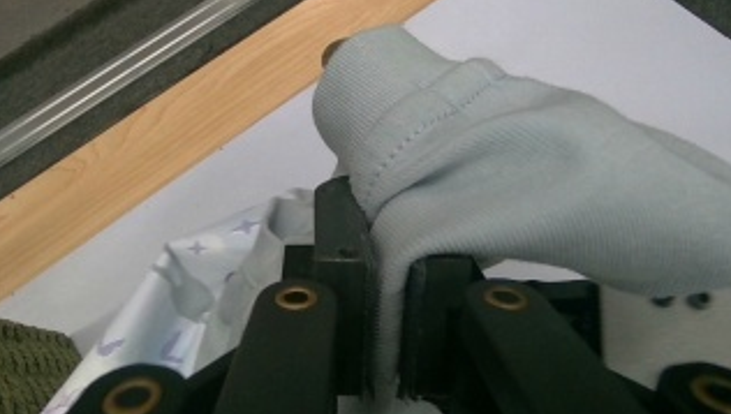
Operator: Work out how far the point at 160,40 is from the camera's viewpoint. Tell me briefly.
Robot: Depth: 1.207m.
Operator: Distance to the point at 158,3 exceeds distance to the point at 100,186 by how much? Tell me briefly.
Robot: 0.843m, approximately.
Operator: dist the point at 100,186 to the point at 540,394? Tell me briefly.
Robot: 0.445m
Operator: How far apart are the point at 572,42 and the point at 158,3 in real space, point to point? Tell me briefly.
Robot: Straight line: 1.162m.
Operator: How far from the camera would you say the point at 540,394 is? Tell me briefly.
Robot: 0.057m.
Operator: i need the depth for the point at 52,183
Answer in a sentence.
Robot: That's 0.422m.
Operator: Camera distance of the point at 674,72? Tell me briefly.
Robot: Looks like 0.439m.
